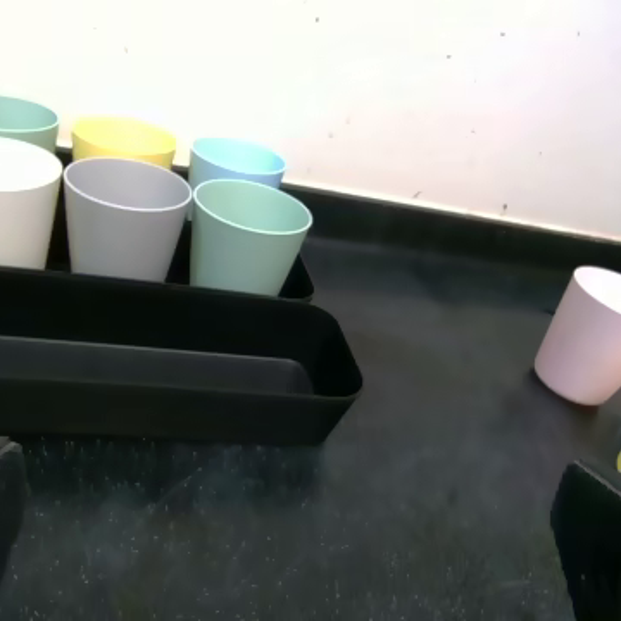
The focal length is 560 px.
Q: Once the picture is given a quarter turn to the left, is the mint cup at <247, 259> positioned lower or higher than the pale pink cup at <614, 321>?
A: lower
Q: Which side of the image, left or right, is farther from the pale pink cup at <614, 321>?
A: left
